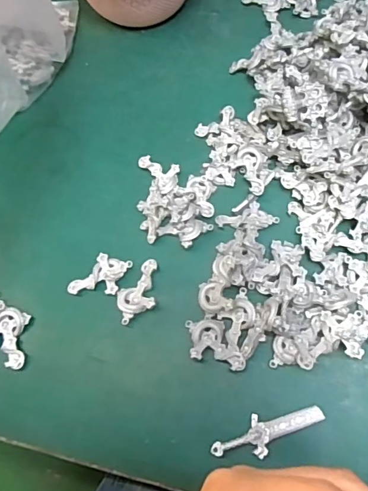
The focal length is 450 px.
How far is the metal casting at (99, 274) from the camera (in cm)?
36.1
